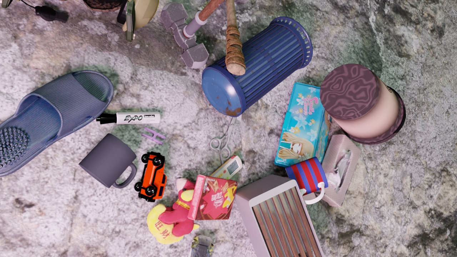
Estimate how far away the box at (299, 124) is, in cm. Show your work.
Opposite edges: (307, 84), (287, 166)
Real size ~ 22.2 cm
Size in the image = sqrt((307 - 287)**2 + (166 - 84)**2) = 84 px
Focal length ~ 330 px
Depth = focal length * real size / size in the image = 330 * 22.2 / 84 = 87.2 cm
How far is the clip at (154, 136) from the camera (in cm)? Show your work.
Opposite edges: (144, 127), (165, 138)
Real size ~ 5.0 cm
Size in the image = sqrt((165 - 144)**2 + (138 - 127)**2) = 24 px
Depth = focal length * real size / size in the image = 330 * 5.0 / 24 = 68.8 cm
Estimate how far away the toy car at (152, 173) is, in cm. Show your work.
Opposite edges: (158, 152), (147, 200)
Real size ~ 10.1 cm
Size in the image = sqrt((158 - 147)**2 + (200 - 152)**2) = 49 px
Depth = focal length * real size / size in the image = 330 * 10.1 / 49 = 68.0 cm
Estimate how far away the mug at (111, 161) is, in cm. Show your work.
Opposite edges: (93, 147), (131, 181)
Real size ~ 9.7 cm
Size in the image = sqrt((131 - 93)**2 + (181 - 147)**2) = 51 px
Depth = focal length * real size / size in the image = 330 * 9.7 / 51 = 62.8 cm
